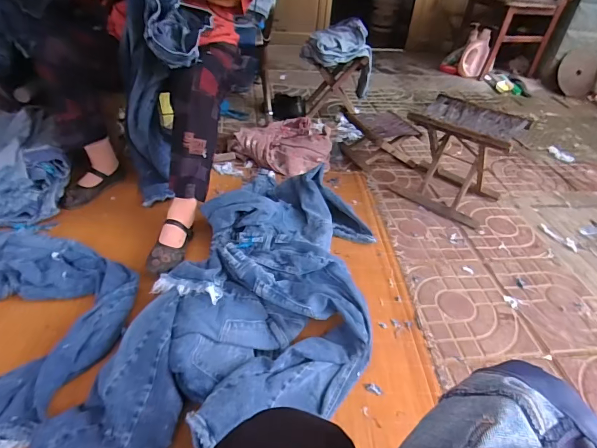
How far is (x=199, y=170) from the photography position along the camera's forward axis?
3.699ft

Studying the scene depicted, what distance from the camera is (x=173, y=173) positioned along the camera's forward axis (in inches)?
46.62

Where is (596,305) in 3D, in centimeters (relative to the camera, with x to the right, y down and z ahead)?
(82.2, 22.5, 106.4)

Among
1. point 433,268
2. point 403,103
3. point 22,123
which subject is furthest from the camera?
point 403,103

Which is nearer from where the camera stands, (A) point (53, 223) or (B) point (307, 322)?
(B) point (307, 322)

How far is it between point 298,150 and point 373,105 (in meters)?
1.05

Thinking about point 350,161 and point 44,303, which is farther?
point 350,161

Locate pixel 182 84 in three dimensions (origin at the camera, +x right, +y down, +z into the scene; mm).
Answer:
(-329, -396, 1095)

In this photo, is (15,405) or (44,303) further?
(44,303)

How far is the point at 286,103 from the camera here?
202.4 cm

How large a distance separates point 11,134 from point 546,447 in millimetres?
1990

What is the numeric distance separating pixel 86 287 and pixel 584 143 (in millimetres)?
2372

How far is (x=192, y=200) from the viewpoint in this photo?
3.768 ft

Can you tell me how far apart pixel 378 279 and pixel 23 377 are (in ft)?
2.86

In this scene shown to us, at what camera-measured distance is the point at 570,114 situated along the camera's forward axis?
93.52 inches

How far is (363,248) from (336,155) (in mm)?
654

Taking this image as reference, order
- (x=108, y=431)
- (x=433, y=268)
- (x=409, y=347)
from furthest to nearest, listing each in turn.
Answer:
(x=433, y=268), (x=409, y=347), (x=108, y=431)

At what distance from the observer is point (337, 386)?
815 mm

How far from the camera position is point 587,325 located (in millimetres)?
1012

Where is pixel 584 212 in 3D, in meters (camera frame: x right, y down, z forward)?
(1.125, -0.045, 1.516)

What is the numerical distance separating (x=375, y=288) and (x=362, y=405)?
0.35 metres

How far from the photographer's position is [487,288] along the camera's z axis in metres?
1.10

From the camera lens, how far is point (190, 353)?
76.8cm
